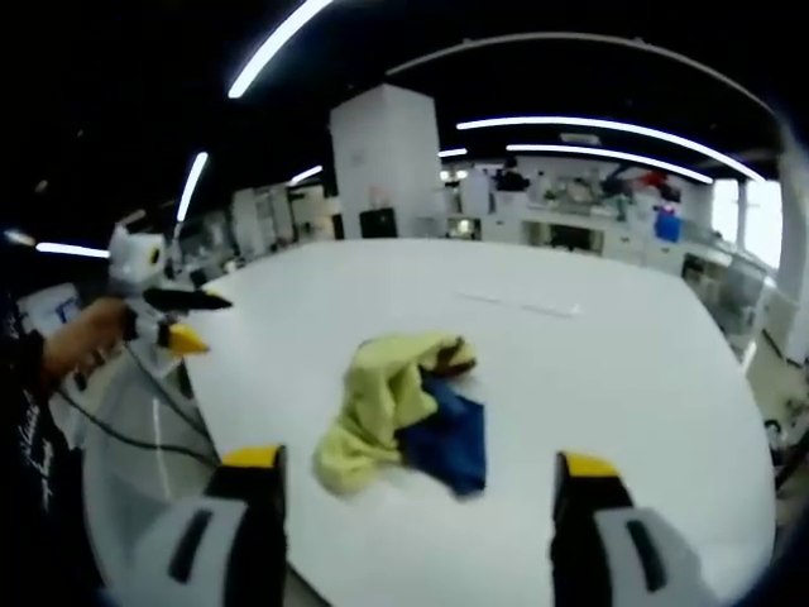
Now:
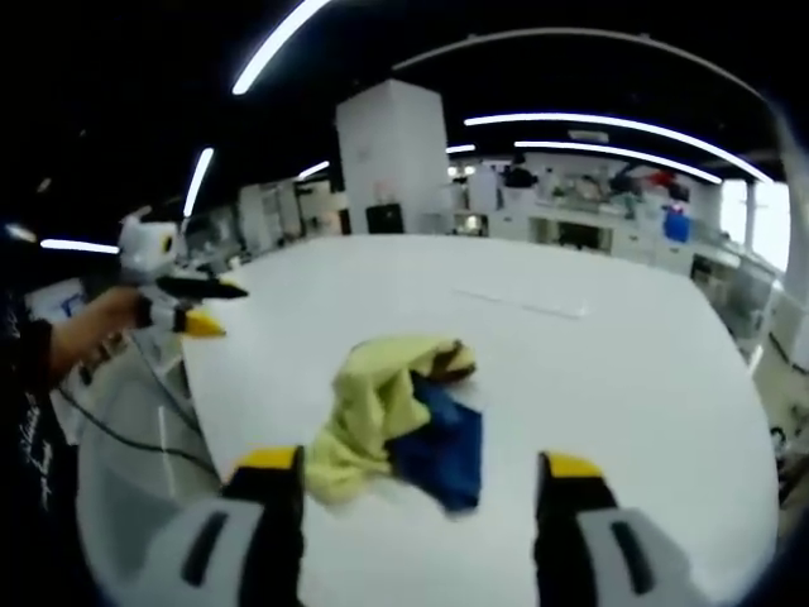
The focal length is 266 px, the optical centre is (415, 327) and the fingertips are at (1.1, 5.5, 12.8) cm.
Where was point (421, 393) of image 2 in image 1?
[428, 386]
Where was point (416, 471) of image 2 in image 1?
[426, 458]
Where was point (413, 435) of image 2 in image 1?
[422, 424]
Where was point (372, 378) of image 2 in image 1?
[384, 371]
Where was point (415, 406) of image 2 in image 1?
[423, 397]
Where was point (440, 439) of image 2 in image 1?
[445, 428]
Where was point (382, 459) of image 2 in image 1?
[392, 448]
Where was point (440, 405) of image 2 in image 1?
[445, 397]
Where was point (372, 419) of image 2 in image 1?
[384, 409]
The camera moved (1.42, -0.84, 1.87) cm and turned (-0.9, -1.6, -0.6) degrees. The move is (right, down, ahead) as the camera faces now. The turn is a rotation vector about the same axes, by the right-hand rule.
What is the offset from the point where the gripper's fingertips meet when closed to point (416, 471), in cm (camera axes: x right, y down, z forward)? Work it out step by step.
In image 1: (426, 458)
Lens distortion: too large to triangulate
Depth: about 22.5 cm
Right of the camera: about 0.1 cm
Down from the camera: about 13.5 cm
From the fingertips = (right, down, depth) - fingertips = (0.1, 13.5, 22.5) - (1.1, 5.5, 12.8) = (-1.0, 8.0, 9.7) cm
Between the fingers? no
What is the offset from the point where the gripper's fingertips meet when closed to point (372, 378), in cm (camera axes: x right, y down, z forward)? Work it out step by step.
In image 1: (384, 371)
Lens distortion: small
Corrected for the turn = (384, 371) rotated by (0.9, 1.6, 0.6) degrees = (391, 366)
Shift in x = 391 - 372 = 19 px
Pixels from centre = 391 - 415 = -24 px
Depth = (focal length * move right - pixels from centre * move ahead) / shift = (266 * 1.42 - (-24) * 1.87) / 19 = (377.72 - (-44.88)) / 19 = 422.6 / 19 = 22.2 cm
Right of the camera: about -3.7 cm
Down from the camera: about 4.4 cm
From the fingertips = (right, down, depth) - fingertips = (-3.7, 4.4, 22.2) - (1.1, 5.5, 12.8) = (-4.8, -1.1, 9.4) cm
Between the fingers? no
